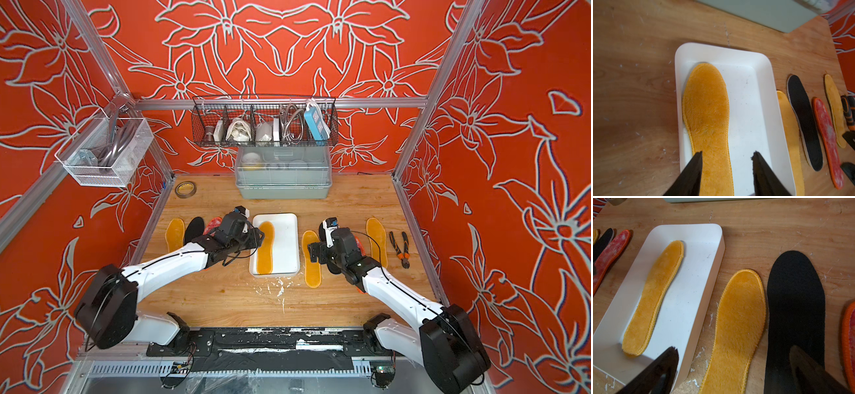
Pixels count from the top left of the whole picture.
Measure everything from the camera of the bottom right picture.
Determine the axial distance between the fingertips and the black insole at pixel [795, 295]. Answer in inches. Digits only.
3.9

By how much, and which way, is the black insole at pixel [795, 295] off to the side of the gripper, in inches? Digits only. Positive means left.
-3.8

